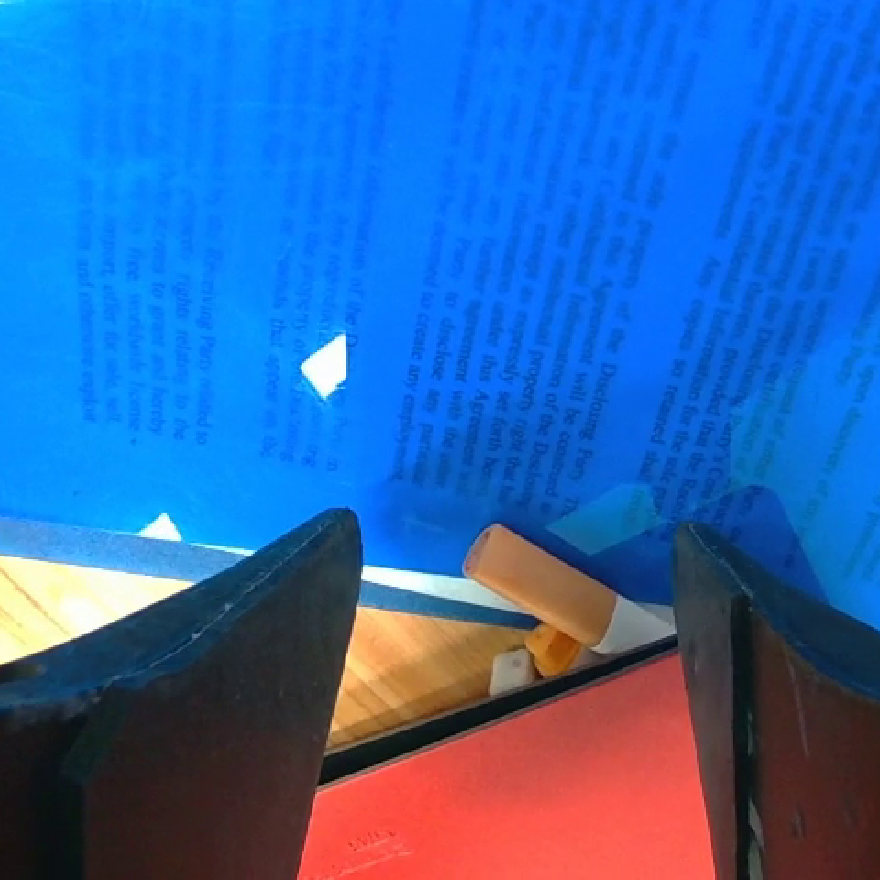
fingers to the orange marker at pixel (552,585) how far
0.015 m
